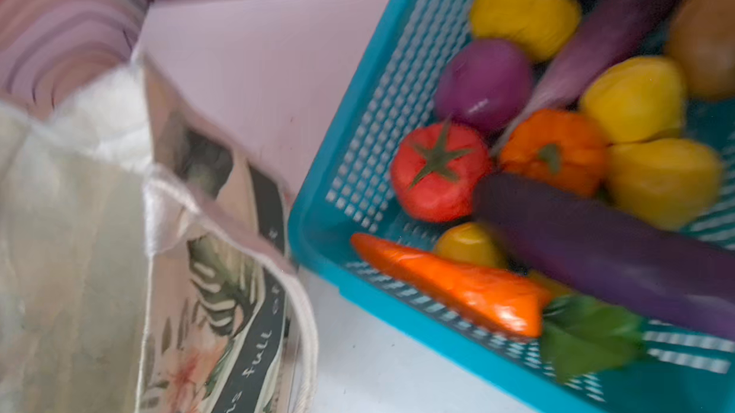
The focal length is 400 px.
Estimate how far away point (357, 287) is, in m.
0.263
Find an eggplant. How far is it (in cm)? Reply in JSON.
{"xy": [679, 281], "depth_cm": 17.9}
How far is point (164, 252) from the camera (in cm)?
17.9
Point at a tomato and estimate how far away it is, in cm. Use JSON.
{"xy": [438, 167], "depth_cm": 30.1}
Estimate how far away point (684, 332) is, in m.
0.223
